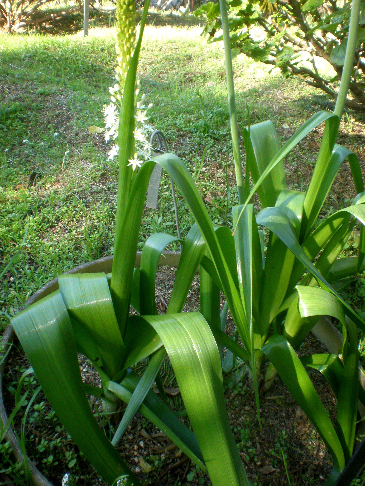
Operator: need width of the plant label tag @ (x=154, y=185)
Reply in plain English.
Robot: Just about 0.021m.
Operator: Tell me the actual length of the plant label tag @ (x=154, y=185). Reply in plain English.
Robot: Maybe 0.108m.
